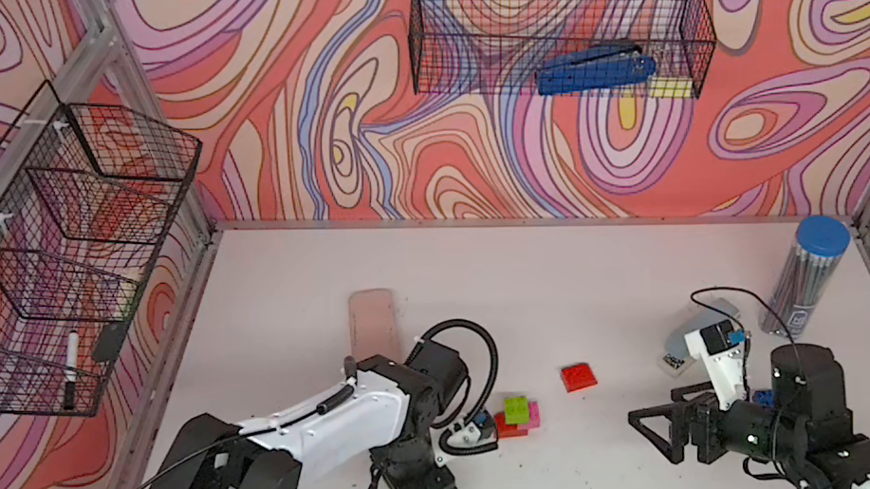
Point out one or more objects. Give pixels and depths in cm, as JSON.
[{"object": "blue capped clear cylinder", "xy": [823, 239], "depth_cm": 92.9}, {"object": "red lego brick", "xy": [577, 377], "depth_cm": 100.4}, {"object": "grey small case", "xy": [669, 364], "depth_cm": 102.9}]
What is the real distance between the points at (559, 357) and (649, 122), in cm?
40.6
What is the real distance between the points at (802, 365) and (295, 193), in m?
0.89
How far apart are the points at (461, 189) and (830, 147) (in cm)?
62.4
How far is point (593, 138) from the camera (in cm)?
114.3
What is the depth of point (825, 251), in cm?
93.6
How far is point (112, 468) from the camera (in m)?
0.99
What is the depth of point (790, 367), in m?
0.67
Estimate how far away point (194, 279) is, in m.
1.20
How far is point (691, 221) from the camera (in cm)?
126.4
